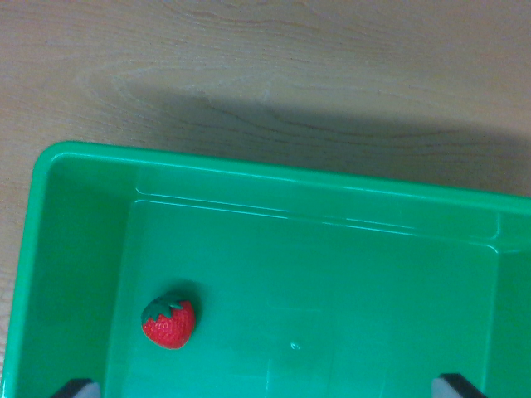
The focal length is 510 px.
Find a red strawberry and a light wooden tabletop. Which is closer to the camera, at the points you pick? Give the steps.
Red strawberry: pixel (168, 322), depth ≈ 43.2 cm
Light wooden tabletop: pixel (266, 66), depth ≈ 48.3 cm
Comparison: 43.2 < 48.3
Closer: red strawberry
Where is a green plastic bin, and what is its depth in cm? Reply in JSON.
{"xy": [75, 248], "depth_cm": 40.2}
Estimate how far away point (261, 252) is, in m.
0.47
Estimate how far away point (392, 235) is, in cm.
46.9
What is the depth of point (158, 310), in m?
0.43
